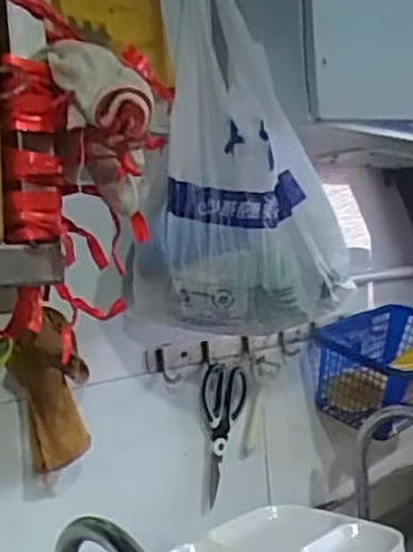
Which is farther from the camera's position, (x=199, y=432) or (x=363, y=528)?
(x=199, y=432)

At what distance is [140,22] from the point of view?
0.830m

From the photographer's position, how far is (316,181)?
2.698 ft

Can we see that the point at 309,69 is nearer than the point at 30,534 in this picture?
No

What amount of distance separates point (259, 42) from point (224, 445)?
500 mm

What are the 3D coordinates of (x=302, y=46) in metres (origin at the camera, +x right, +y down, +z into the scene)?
(0.121, -0.277, 0.922)

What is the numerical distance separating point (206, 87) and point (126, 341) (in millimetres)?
305

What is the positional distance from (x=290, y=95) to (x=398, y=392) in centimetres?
43.1

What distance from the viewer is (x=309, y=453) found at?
1141mm

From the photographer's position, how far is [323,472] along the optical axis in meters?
1.150

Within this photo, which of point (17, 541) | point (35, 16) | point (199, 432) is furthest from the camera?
point (199, 432)

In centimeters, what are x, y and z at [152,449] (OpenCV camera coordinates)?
(-7.0, 22.3, 90.2)

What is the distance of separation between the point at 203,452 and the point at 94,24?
0.537 metres

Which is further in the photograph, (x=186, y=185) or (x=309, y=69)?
(x=309, y=69)

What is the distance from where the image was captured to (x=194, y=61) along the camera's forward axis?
84.7cm

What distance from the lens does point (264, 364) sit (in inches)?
40.05

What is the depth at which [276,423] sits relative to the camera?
3.621 ft

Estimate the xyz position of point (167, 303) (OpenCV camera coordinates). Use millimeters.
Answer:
(-43, 33, 824)

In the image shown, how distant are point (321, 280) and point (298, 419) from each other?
0.381 meters

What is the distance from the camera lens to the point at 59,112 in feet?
1.488

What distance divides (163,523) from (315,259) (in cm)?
39.1

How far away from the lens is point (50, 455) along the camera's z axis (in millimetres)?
740

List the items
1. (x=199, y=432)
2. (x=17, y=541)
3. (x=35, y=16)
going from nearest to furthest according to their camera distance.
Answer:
1. (x=35, y=16)
2. (x=17, y=541)
3. (x=199, y=432)
